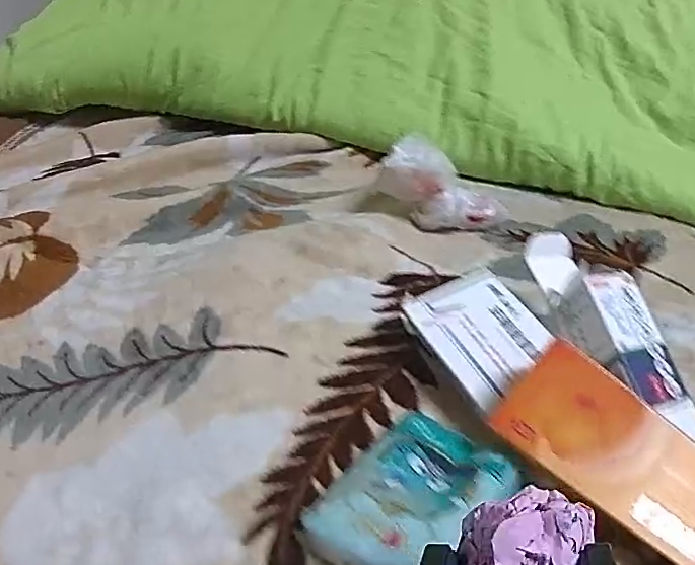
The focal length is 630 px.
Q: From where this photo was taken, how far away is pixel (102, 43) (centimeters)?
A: ~53.8 centimeters
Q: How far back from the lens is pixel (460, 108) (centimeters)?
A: ~50.9 centimeters
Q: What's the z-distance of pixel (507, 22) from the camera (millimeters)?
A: ~533 millimeters
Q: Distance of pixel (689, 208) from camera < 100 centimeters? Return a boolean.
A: true
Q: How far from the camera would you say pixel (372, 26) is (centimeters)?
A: ~52.7 centimeters
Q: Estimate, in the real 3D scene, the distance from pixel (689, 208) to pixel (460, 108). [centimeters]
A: ~21.6 centimeters
